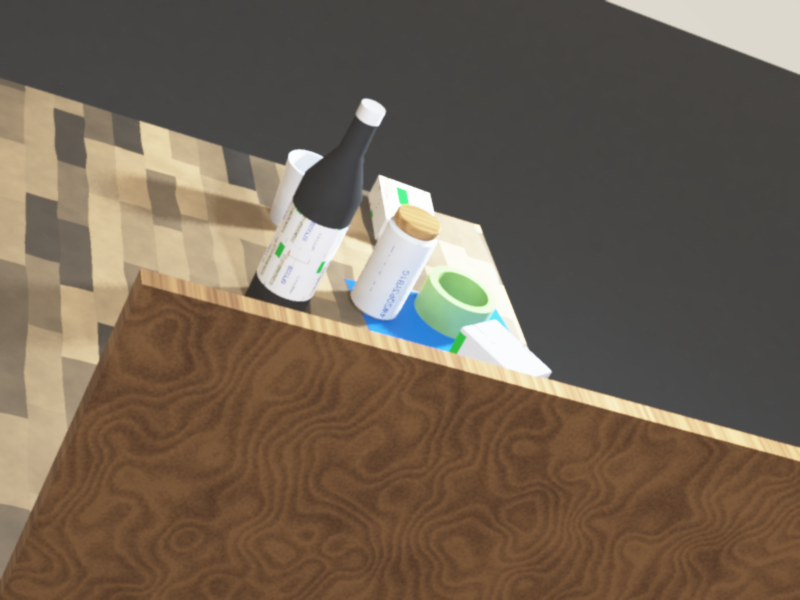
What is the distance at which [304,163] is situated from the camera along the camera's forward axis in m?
2.284

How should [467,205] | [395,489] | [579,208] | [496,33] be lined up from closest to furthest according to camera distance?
1. [395,489]
2. [467,205]
3. [579,208]
4. [496,33]

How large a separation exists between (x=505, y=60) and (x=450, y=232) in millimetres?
3555

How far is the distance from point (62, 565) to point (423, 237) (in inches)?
34.68

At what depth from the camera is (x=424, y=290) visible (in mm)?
2245

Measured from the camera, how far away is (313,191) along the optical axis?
1.986 metres

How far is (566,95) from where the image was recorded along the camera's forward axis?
19.485 ft

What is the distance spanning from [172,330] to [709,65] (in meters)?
5.995

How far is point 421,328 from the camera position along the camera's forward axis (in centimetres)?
222.1

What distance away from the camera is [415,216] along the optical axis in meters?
2.139

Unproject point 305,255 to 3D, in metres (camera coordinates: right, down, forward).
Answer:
(-0.113, -0.053, 2.021)

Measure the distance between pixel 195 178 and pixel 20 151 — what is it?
25.1 centimetres

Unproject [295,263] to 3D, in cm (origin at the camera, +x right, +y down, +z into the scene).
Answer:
(-12.5, -4.4, 202.7)

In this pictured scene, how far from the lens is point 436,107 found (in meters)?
5.336

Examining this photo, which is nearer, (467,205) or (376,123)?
(376,123)

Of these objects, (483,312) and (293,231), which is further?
(483,312)

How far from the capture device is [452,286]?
2.297 m
